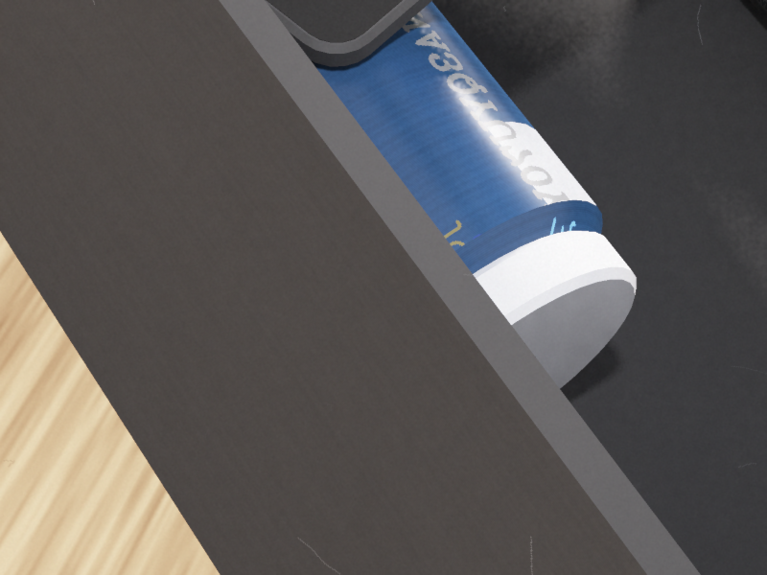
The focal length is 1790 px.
Straight-line distance, the surface at x=308, y=38 to the surface at x=431, y=485: 4.7 in.
Straight-line distance, the surface at x=541, y=486 to the surface at x=75, y=284: 6.1 in.
Straight-line distance, the surface at x=405, y=335 to the surface at x=372, y=389: 0.7 in.
In terms of distance to the camera, between the surface at x=51, y=491 and the surface at x=405, y=335 the larger belongs to the surface at x=51, y=491.
